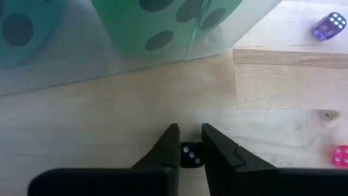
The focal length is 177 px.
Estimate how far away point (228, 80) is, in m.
0.118
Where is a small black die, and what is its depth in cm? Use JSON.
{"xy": [189, 155], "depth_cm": 9.8}
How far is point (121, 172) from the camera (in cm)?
3.4
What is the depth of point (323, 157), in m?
0.116
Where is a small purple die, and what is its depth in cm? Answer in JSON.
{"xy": [328, 26], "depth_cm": 12.6}
